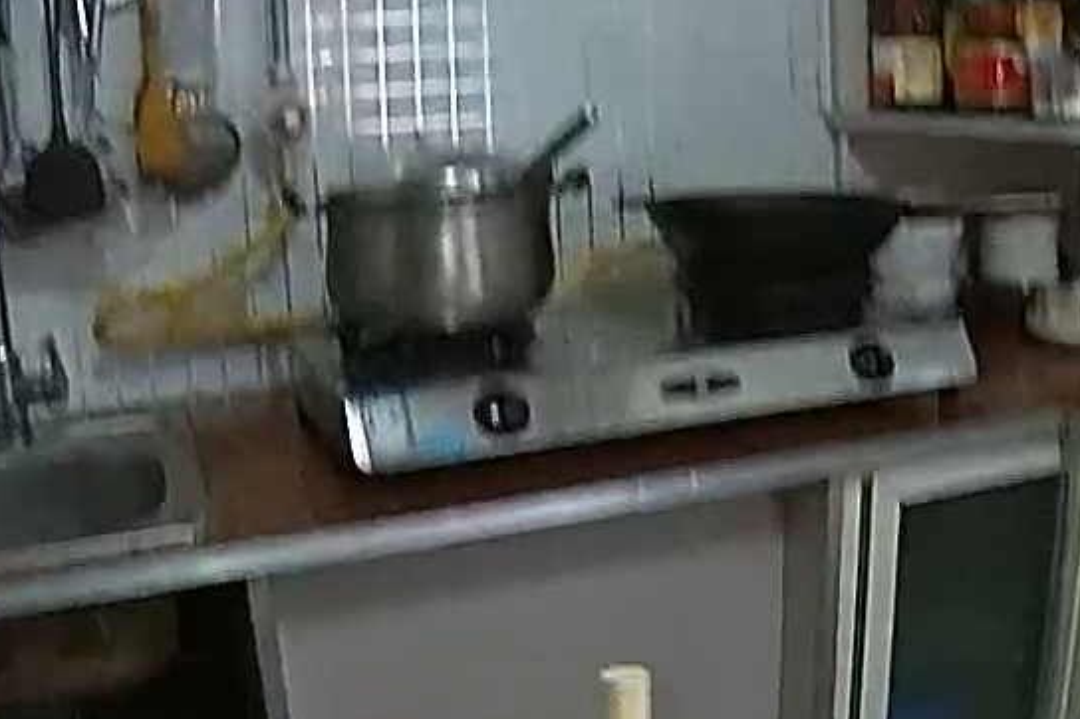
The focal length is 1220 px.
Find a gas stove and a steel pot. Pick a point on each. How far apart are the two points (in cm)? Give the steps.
Gas stove: at (592, 374), depth ~ 117.1 cm
Steel pot: at (449, 247), depth ~ 119.1 cm
Gap across the image ~ 19.2 cm
Depth gap = 119.1 - 117.1 = 2.0 cm
Straight-line distance = sqrt(gap across the image**2 + depth gap**2) = sqrt(19.2**2 + 2.0**2) = 19.3 cm
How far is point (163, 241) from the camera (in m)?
1.41
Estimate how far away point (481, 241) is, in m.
1.20
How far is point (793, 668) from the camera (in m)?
1.35
